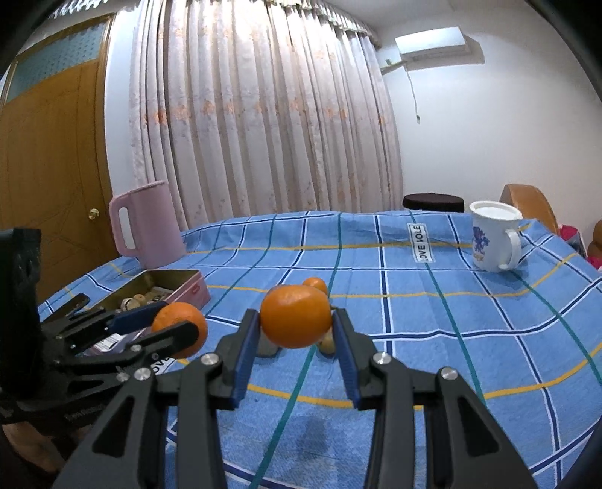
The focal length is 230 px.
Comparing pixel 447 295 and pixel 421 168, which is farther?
pixel 421 168

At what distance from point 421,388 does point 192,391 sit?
0.254ft

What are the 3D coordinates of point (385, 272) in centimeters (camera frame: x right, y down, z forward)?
(14.0, 2.3, 33.4)

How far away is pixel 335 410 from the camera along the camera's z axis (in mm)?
142

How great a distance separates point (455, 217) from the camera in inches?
14.65

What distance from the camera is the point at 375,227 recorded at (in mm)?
420

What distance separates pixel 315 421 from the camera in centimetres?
13.6

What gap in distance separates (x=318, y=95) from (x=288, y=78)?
12.08 inches

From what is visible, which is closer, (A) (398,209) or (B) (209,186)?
(B) (209,186)

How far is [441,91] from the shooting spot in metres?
1.557

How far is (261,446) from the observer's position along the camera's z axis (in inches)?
4.72

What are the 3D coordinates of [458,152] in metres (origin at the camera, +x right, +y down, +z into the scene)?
(1.711, -1.092, 1.749)

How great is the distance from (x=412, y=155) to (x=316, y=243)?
2404 mm

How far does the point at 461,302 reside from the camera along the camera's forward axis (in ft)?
0.733

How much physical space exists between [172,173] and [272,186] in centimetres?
63.0

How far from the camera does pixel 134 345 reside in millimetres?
106

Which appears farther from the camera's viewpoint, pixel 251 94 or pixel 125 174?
pixel 251 94

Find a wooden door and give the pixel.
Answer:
(49,181)
